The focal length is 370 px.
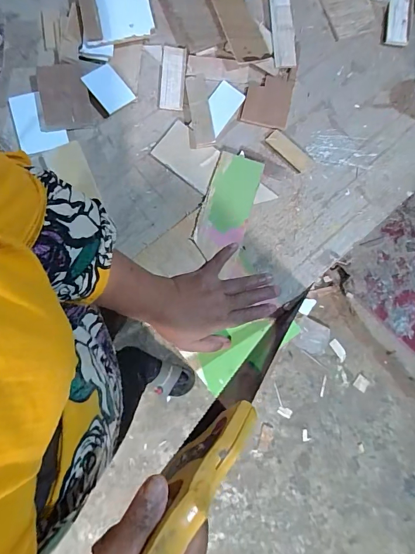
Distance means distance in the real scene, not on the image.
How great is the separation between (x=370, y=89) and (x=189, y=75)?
0.268m

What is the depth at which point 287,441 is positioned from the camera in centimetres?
119.8

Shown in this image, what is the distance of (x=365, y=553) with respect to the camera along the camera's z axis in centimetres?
118.0

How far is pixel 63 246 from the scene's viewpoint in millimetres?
318

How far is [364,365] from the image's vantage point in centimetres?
119.9

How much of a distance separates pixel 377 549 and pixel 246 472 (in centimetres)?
42.2

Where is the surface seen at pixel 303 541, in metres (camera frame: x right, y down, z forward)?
(0.279, 0.758, 1.187)

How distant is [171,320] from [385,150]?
0.387 m

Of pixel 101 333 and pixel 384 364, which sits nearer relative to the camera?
pixel 101 333

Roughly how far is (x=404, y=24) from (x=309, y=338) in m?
0.895

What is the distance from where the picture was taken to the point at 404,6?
0.508 m

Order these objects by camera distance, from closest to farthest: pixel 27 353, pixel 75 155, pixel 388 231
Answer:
pixel 27 353
pixel 75 155
pixel 388 231

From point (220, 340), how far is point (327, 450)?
893 mm

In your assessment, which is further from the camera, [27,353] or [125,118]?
[125,118]

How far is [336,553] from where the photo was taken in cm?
118.4

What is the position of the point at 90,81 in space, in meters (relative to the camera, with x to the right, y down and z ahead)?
(-0.163, -0.272, 0.475)

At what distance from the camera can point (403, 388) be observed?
1.193 metres

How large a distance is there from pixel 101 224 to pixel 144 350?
34.95 inches

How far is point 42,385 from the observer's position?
223 millimetres

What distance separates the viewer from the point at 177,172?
49.9 centimetres

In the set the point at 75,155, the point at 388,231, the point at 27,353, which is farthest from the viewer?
the point at 388,231

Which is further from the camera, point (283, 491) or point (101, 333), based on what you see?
point (283, 491)

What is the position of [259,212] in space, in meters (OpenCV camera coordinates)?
(0.072, -0.093, 0.507)
